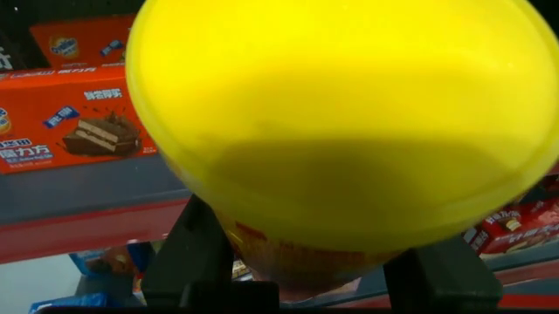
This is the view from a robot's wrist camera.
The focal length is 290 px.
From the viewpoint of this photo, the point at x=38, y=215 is 26.5 centimetres away.
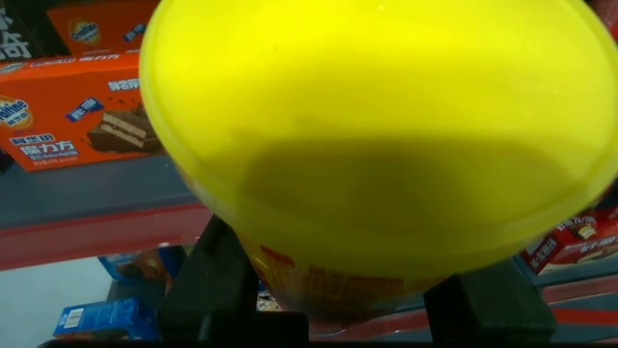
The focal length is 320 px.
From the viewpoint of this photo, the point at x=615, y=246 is 61.9 centimetres away.
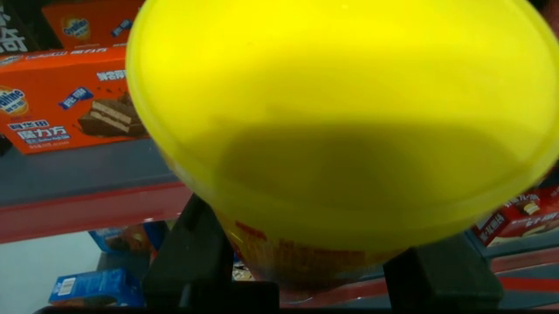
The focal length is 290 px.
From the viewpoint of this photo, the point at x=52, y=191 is 27.7 centimetres away.
